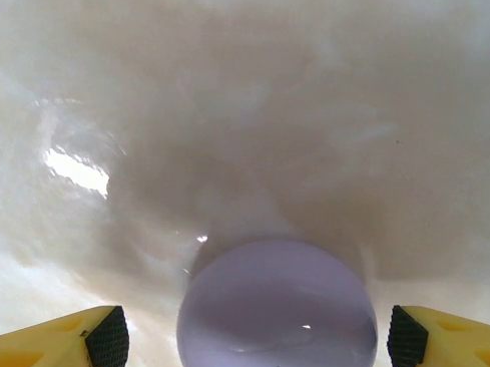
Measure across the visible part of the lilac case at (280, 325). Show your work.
Physical size ≈ 4.8 cm
Endpoints: (177, 325), (375, 325)
Apparent size = 375 - 177 = 198 px
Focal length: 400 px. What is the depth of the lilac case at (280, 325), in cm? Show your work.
Depth = focal length * physical size / apparent size = 400 * 4.8 / 198 = 9.7 cm
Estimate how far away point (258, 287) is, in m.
0.091
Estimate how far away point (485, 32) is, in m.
0.085
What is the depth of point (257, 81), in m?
0.089
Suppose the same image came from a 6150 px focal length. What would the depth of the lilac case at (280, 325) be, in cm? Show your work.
Depth = focal length * physical size / apparent size = 6150 * 4.8 / 198 = 149.1 cm
